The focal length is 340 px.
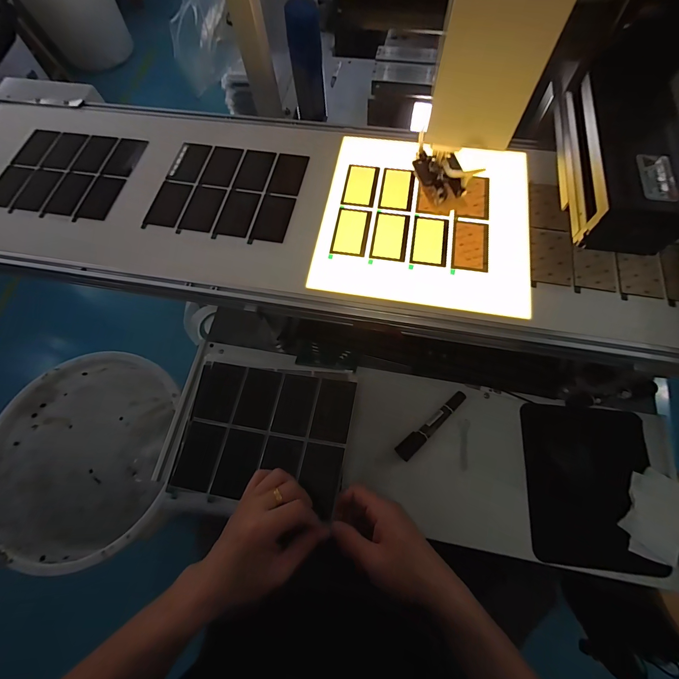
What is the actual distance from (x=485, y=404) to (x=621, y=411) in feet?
0.685

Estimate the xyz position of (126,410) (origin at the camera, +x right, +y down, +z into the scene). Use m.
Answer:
(-0.680, 0.225, 1.095)

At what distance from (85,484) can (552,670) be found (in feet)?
4.035

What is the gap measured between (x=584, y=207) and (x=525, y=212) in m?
0.126

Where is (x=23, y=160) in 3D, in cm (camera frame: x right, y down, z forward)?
(-54.7, -31.1, 58.5)

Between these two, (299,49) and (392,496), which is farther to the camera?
(299,49)

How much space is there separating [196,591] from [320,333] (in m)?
0.370

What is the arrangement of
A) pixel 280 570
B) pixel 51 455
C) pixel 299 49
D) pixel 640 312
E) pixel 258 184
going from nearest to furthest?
pixel 280 570 → pixel 640 312 → pixel 258 184 → pixel 299 49 → pixel 51 455

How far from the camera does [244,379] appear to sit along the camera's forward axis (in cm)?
50.5

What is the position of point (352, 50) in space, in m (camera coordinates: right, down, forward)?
(0.049, -1.060, 1.212)

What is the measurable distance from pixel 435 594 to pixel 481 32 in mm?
557

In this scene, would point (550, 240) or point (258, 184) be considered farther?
point (258, 184)

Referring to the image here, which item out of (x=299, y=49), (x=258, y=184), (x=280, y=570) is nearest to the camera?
(x=280, y=570)

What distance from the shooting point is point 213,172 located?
55.3 cm

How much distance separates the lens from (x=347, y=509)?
0.425 metres

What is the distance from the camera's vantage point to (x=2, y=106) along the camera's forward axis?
63.2cm

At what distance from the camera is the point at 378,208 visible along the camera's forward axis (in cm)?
50.6

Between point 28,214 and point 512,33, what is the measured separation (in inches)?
27.28

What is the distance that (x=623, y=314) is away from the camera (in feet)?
1.422

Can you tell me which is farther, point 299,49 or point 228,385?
point 299,49

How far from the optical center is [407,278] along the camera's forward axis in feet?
1.524

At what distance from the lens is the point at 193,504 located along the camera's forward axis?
44.4 cm

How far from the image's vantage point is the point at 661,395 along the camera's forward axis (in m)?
1.202
